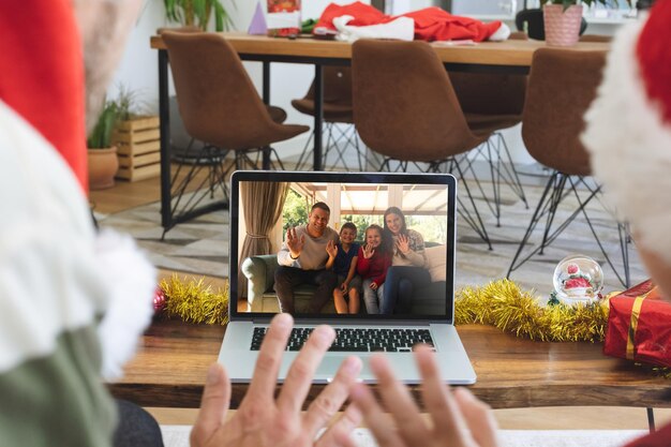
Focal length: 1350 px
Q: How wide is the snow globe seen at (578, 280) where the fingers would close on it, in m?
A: about 0.09 m
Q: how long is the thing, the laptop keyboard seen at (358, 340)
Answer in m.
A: about 0.28 m
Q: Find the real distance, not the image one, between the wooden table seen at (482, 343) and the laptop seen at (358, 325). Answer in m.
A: about 0.20 m
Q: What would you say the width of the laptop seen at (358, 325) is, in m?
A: about 0.36 m
